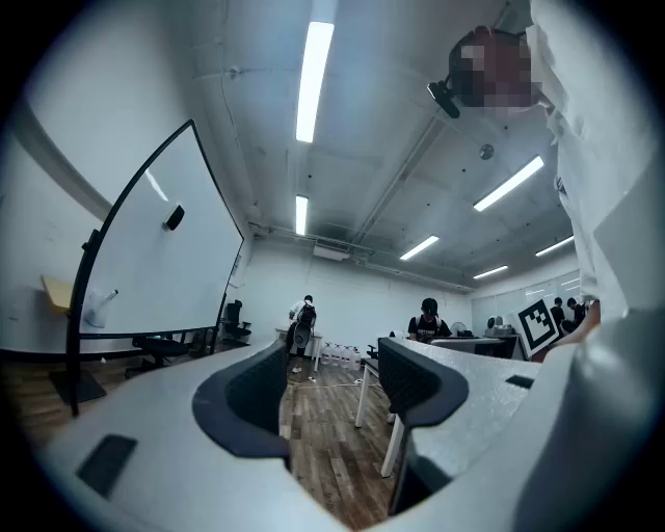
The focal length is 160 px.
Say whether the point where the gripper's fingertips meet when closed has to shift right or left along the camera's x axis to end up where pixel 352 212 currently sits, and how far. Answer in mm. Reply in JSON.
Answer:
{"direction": "right", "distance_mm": 442}

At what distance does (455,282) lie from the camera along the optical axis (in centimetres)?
543.4

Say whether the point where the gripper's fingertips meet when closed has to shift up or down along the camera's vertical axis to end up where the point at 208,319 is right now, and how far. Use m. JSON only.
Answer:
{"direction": "down", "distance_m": 0.393}

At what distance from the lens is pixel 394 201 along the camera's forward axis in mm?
3185

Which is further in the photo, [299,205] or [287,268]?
[287,268]

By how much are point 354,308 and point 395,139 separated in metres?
4.165

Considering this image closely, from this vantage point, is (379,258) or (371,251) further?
(379,258)

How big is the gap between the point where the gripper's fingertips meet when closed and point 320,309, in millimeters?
4443

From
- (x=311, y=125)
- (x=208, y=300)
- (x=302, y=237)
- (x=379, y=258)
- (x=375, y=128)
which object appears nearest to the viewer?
(x=208, y=300)

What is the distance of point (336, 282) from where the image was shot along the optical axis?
4719mm

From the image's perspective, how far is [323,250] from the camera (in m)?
4.421

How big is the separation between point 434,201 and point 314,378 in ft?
14.424

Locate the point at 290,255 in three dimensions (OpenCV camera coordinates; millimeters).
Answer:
(-1307, -296, 4689)

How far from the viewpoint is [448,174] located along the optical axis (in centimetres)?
225.2

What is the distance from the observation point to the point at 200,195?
65.5 centimetres

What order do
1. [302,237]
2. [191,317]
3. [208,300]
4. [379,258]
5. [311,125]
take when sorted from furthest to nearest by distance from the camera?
[379,258] → [302,237] → [311,125] → [208,300] → [191,317]

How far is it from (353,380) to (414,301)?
11.326ft

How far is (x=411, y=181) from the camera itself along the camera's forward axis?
8.594 feet

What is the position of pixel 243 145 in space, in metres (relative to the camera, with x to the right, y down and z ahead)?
(-1.373, -1.827, 1.873)

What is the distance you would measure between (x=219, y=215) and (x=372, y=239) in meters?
4.331

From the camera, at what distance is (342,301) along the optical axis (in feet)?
14.980

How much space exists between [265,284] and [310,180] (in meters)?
3.036

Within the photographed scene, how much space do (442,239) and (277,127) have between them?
4.843 metres

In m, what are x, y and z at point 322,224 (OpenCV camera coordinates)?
(-0.283, -1.069, 4.119)

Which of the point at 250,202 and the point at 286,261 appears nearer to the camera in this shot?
the point at 250,202

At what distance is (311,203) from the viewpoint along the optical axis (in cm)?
337.2

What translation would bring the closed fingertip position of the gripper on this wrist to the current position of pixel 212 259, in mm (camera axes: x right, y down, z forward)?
(-883, -93, 865)
